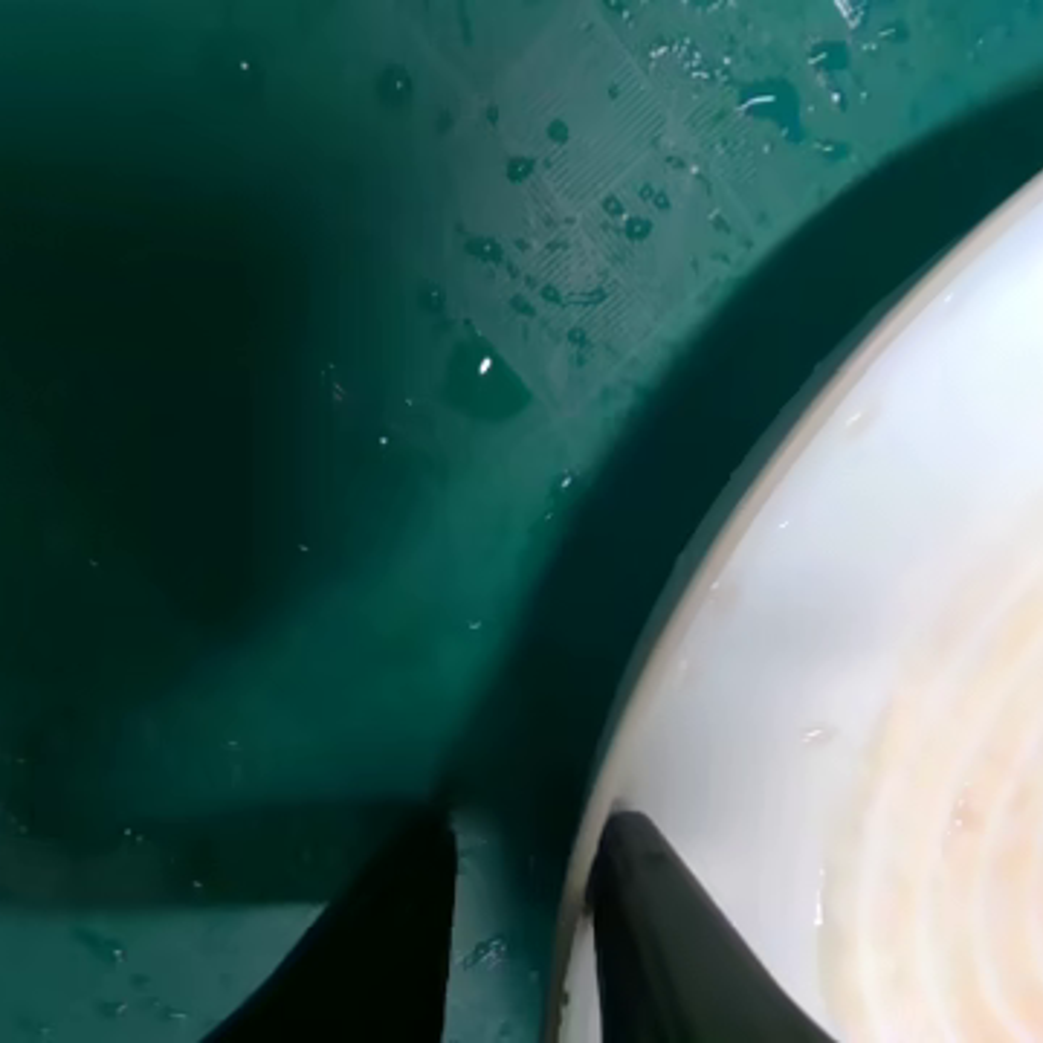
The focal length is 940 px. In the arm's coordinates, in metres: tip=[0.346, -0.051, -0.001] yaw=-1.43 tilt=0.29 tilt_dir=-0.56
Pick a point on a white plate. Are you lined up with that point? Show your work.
White plate: at (1027, 757)
Spot straight below the gripper: (512, 840)
Error right in the picture ≈ 0.058 m
Error up in the picture ≈ 0.006 m
Picture right, in the arm's axes = (cos(yaw), sin(yaw)) = (cos(-1.43), sin(-1.43)) = (0.140, -0.990)
Picture up, in the arm's axes = (-sin(yaw), cos(yaw)) = (0.990, 0.140)
Move = error right · picture right + error up · picture up = 0.058 · (0.140, -0.990) + 0.006 · (0.990, 0.140) = (0.014, -0.057) m
Target = tip + move = (0.346, -0.051) + (0.014, -0.057) = (0.360, -0.108) m
Distance to move = √(0.014² + (-0.057)²) = 0.059 m
Lined up (within 0.02 m)? 0.059 ≥ 0.02, so no
